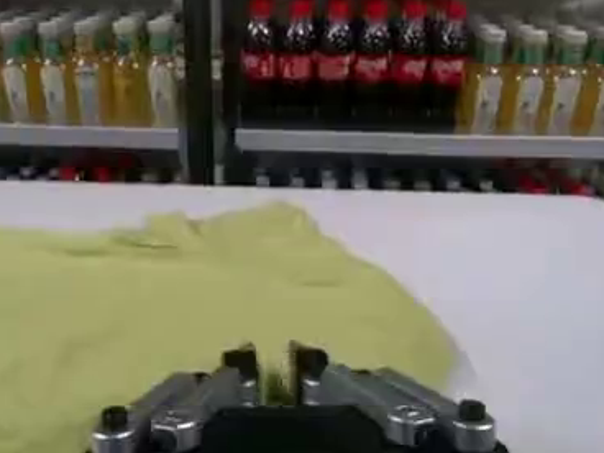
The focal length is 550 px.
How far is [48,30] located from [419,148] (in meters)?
0.757

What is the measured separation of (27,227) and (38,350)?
0.197 m

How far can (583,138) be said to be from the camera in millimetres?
1073

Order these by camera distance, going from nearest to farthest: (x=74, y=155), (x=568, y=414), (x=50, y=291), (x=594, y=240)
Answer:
1. (x=568, y=414)
2. (x=50, y=291)
3. (x=594, y=240)
4. (x=74, y=155)

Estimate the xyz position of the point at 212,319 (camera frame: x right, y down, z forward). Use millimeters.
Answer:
(-61, 63, 363)

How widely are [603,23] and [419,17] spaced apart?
410mm

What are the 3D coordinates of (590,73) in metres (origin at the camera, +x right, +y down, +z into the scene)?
(0.535, -0.285, 1.060)

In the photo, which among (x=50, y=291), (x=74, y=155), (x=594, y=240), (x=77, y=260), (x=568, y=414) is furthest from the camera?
(x=74, y=155)

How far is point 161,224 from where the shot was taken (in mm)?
476

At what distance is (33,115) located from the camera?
1073mm

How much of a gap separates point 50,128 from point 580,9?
1224 millimetres

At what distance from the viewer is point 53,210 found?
51.5 cm

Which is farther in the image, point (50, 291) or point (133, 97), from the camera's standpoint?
point (133, 97)

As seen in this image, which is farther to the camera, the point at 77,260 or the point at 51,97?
the point at 51,97

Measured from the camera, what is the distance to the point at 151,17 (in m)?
1.098

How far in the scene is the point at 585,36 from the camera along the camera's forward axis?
3.398 feet

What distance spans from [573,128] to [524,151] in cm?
10.8

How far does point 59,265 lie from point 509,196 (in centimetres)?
46.5

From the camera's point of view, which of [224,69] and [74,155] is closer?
[224,69]

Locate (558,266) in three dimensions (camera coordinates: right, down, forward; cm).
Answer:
(21.1, 3.4, 46.4)

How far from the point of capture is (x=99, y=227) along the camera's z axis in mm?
487

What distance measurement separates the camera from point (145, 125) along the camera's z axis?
1.087 meters

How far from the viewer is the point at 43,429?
25.9 cm
